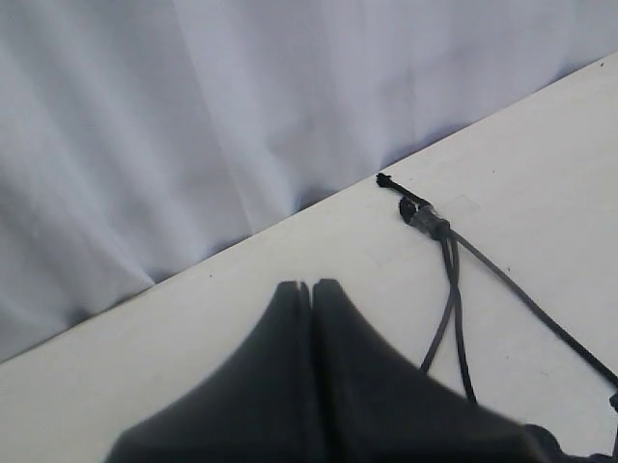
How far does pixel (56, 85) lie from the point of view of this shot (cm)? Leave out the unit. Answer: 39.9
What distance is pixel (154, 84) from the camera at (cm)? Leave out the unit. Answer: 43.5
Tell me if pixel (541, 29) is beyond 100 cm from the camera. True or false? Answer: False
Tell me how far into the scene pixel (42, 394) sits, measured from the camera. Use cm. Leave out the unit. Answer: 49.6
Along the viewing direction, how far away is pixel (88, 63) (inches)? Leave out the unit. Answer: 15.8
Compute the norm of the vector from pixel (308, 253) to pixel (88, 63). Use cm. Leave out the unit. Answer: 29.9
